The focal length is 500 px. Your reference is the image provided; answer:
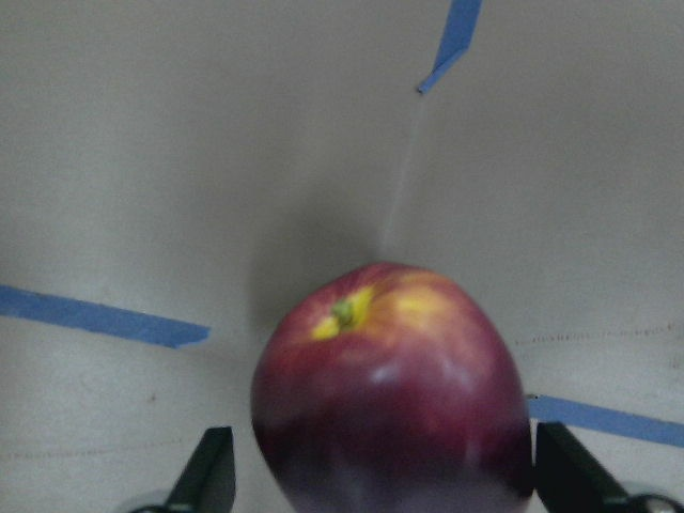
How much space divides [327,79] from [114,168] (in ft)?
0.24

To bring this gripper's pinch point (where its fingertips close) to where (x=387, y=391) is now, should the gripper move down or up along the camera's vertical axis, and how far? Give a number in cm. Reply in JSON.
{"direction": "up", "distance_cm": 2.4}

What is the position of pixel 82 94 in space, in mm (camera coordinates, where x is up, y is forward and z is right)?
(50, 153, -81)

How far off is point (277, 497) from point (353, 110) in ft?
0.47

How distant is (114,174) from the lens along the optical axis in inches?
6.24

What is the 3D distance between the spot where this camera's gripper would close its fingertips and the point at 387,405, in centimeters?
4.3

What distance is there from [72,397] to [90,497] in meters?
0.04

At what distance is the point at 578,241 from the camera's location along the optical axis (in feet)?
0.60

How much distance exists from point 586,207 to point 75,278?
0.584 feet

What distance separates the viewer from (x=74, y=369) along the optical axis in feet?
0.55

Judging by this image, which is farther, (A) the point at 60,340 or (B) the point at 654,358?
(B) the point at 654,358

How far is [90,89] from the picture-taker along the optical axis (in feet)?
0.50

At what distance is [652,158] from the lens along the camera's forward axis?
18.0cm

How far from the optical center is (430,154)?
0.557 feet

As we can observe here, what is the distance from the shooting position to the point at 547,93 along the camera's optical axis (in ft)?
0.56

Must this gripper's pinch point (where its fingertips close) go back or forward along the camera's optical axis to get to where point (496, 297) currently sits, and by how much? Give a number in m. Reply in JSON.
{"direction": "forward", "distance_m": 0.021}

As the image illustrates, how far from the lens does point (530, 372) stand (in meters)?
0.19

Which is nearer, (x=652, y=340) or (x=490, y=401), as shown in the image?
(x=490, y=401)

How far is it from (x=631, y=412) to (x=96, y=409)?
0.20 metres

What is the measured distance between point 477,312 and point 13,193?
15.1 cm

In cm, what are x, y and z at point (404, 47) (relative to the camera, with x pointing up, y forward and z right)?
(6.8, 16.3, 2.0)

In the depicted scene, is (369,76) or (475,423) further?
(369,76)

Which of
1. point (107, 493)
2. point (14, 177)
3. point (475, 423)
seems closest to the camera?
point (475, 423)

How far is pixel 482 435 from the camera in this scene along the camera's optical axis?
0.13 m

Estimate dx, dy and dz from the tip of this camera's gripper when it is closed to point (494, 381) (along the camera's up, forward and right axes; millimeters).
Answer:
(23, -23, 30)

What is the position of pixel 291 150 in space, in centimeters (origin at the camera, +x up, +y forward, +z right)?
(3.5, 16.4, -1.7)

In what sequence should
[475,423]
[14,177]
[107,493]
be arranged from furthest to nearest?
[107,493] → [14,177] → [475,423]
